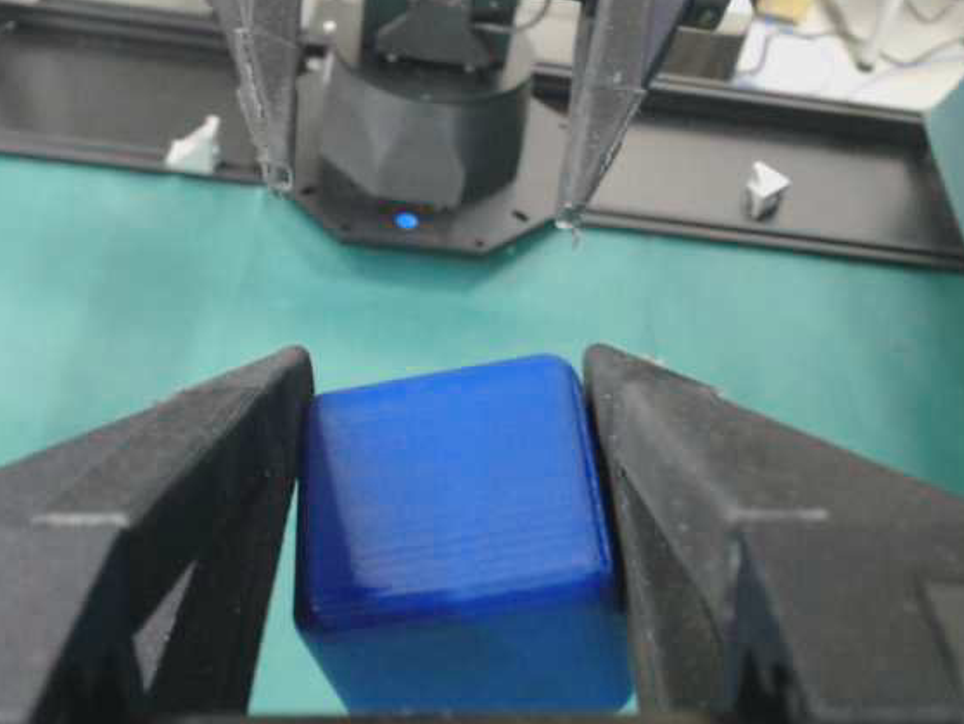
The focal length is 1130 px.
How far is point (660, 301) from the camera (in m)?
0.64
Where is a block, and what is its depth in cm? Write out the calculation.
Position in the image: (458, 586)
Edges: (298, 578), (606, 527)
Size in the image = √((606 - 298)² + (578 - 527)²) = 312 px
Real size ≈ 3.7 cm
Depth = focal length × real size / size in the image = 1130 × 3.7 / 312 = 13.4 cm
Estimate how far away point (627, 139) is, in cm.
72.3
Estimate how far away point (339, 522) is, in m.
0.14
